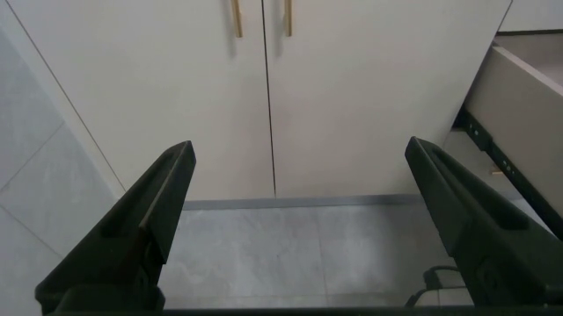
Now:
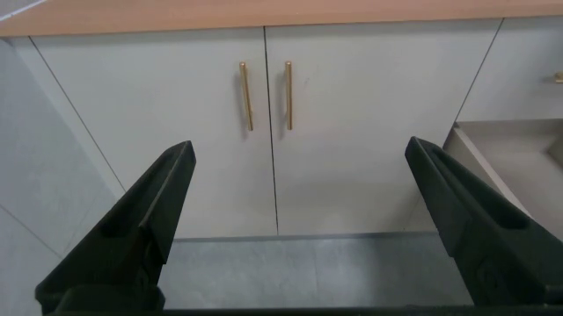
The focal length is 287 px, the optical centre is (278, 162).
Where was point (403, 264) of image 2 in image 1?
[419, 232]
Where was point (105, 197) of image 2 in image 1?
[65, 139]
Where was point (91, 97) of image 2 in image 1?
out of view
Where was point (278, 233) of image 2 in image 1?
[276, 195]
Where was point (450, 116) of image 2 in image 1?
[488, 24]
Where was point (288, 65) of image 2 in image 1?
out of view
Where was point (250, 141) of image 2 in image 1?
[239, 58]
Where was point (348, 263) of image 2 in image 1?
[357, 232]
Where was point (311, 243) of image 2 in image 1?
[314, 210]
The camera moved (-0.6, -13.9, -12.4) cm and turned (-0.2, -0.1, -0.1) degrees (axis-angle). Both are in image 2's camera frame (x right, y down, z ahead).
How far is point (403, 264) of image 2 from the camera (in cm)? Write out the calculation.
Same point in image 1: (419, 232)
Lens distortion: small
With the camera's turn undone = (419, 232) rotated by (0.2, 0.1, 0.1) degrees = (419, 231)
Shift in y = 231 - 264 = -33 px
Pixels from centre = 231 - 162 = 69 px
Depth = (focal length * move down - pixels from centre * move ahead) / shift = (287 * (-13.9) - 69 * (-12.4)) / (-33) = (-3989.3 - (-855.6)) / (-33) = -3133.7 / (-33) = 95.0 cm
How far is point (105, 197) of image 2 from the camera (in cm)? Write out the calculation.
Same point in image 1: (65, 139)
Lens distortion: small
With the camera's turn undone = (65, 139) rotated by (0.2, 0.1, 0.1) degrees = (66, 138)
Shift in y = 138 - 197 = -59 px
Pixels from centre = 138 - 162 = -24 px
Depth = (focal length * move down - pixels from centre * move ahead) / shift = (287 * (-13.9) - (-24) * (-12.4)) / (-59) = (-3989.3 - 297.6) / (-59) = -4286.9 / (-59) = 72.7 cm
